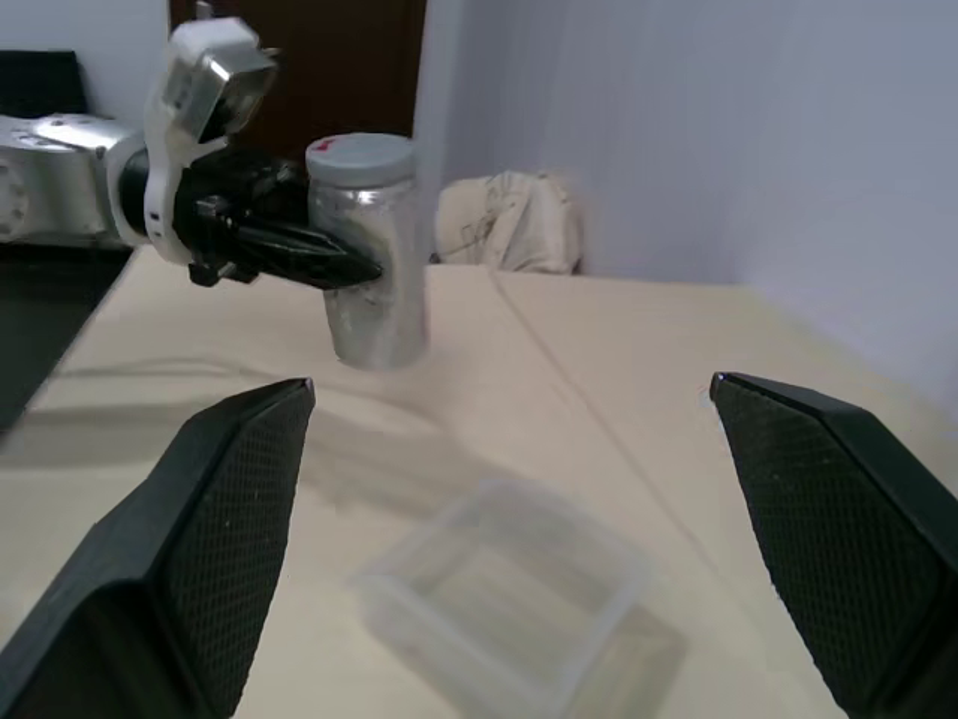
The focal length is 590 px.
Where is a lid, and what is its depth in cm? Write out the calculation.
Location: (357, 161)
Edge pixels: (306, 161), (413, 161)
Size in pixels = 413 - 306 = 107 px
Real size: about 5.2 cm
Depth = focal length * real size / size in pixels = 590 * 5.2 / 107 = 28.7 cm
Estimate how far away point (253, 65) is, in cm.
26.7
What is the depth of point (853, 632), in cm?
6.7
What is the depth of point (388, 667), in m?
0.252
